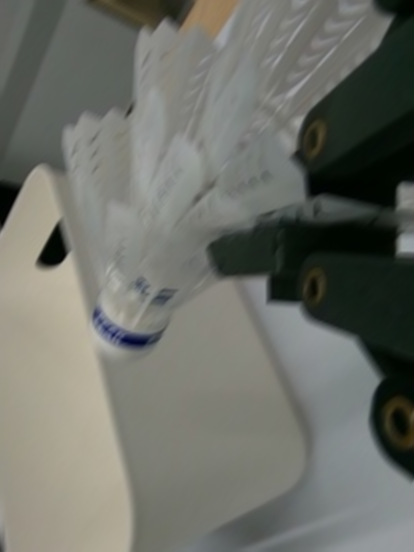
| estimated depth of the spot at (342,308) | 6.3 centimetres. |
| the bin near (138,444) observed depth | 20.0 centimetres. |
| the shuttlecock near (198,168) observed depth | 11.0 centimetres. |
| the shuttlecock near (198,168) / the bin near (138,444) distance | 14.2 centimetres. |
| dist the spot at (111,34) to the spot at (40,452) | 134.5 centimetres. |
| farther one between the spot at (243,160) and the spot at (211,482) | The spot at (211,482). |
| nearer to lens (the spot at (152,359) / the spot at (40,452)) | The spot at (152,359). |
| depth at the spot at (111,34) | 133.4 centimetres. |
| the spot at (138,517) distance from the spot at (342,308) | 16.4 centimetres. |
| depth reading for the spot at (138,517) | 18.5 centimetres. |
